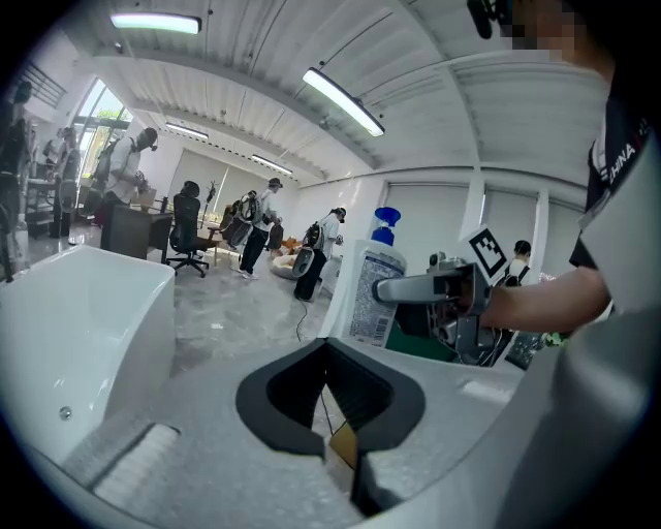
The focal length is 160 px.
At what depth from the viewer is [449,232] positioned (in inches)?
78.29

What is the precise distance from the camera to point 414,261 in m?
2.37

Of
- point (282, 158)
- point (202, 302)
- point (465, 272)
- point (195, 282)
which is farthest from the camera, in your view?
point (282, 158)

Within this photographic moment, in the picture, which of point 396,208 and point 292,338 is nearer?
point 292,338

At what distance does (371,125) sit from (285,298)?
2.63 m

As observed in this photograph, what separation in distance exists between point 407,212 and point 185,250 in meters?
3.48

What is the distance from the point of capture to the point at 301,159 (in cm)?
374.7

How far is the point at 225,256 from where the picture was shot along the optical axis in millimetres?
3025

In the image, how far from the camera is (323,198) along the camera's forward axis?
4.41 metres

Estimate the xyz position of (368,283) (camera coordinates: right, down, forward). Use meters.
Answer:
(0.045, 0.024, 0.171)

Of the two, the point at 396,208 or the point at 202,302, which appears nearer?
the point at 202,302

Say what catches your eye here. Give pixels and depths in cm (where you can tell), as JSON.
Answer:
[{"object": "tub wall", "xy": [94, 311]}, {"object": "held bottle", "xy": [367, 294], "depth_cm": 16.9}]

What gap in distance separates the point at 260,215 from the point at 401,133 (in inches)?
97.92

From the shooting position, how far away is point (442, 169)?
197.1 centimetres

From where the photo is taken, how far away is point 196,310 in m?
1.20

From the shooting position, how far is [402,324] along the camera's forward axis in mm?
230

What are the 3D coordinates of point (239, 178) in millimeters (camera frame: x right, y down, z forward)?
(-3137, -2986, 4695)

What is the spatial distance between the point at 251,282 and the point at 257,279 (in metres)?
0.21
